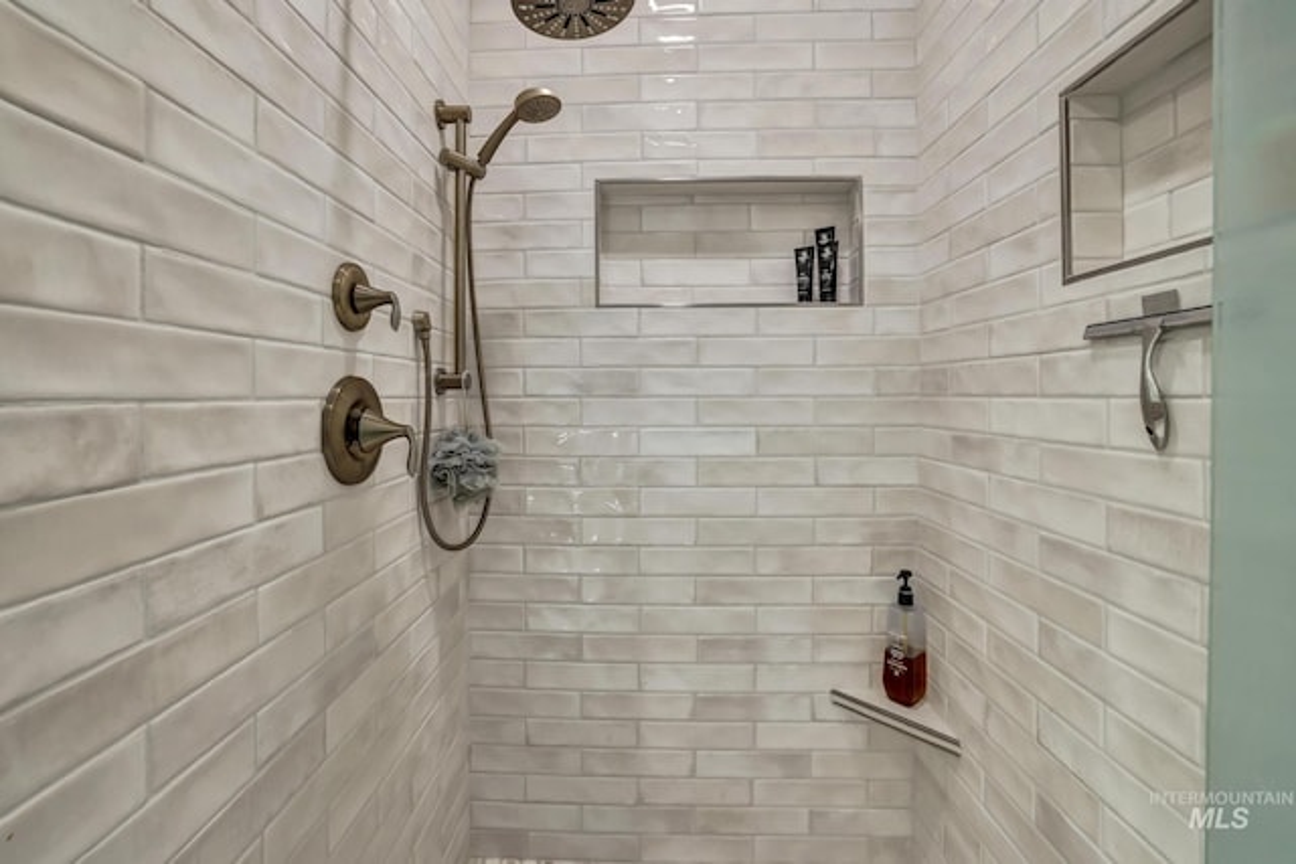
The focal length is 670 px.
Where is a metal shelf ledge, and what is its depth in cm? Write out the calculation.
Position in the image: (900, 717)
Edges: (831, 690), (962, 747)
Size in the image = √((962 − 831)² + (747 − 690)²) = 143 px
Physical size ≈ 27.1 cm
Distance = focal length × physical size / size in the image = 670 × 27.1 / 143 = 127.0 cm
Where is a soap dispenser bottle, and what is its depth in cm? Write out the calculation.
Position in the image: (906, 648)
Edges: (906, 571), (906, 705)
Size in the image = 705 − 571 = 134 px
Physical size ≈ 26.2 cm
Distance = focal length × physical size / size in the image = 670 × 26.2 / 134 = 131.0 cm
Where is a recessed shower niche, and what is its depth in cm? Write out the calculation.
Position in the image: (725, 241)
Edges: (596, 243), (861, 237)
Size in the image = √((861 − 596)² + (243 − 237)²) = 265 px
Physical size ≈ 57.0 cm
Distance = focal length × physical size / size in the image = 670 × 57.0 / 265 = 144.1 cm
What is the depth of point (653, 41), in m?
1.35
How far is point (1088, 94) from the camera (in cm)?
90.4
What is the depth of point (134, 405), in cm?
61.8
